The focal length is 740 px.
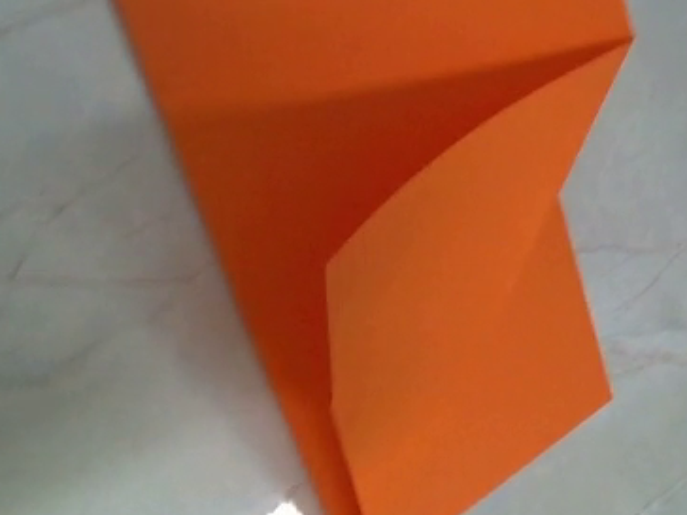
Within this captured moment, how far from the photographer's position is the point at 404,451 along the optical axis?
0.537 feet

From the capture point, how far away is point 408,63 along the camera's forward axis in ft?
0.562

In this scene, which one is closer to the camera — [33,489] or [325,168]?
[33,489]

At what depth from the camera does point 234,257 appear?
148 millimetres

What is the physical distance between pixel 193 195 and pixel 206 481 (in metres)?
0.055

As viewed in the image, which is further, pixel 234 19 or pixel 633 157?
pixel 633 157

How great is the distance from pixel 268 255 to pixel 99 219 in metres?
0.033

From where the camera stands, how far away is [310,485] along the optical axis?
154 millimetres

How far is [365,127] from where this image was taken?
6.48 inches

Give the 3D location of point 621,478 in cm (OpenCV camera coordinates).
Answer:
(8.2, 6.5, 20.6)

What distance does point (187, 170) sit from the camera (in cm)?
14.4

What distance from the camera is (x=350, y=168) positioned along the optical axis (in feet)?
0.532

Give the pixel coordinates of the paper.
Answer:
[418,257]

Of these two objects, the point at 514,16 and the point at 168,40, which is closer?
the point at 168,40

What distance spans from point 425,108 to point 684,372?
0.405ft

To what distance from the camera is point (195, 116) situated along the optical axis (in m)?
0.145

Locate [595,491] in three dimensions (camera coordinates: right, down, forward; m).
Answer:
(0.072, 0.066, 0.200)

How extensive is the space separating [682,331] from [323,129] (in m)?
0.136
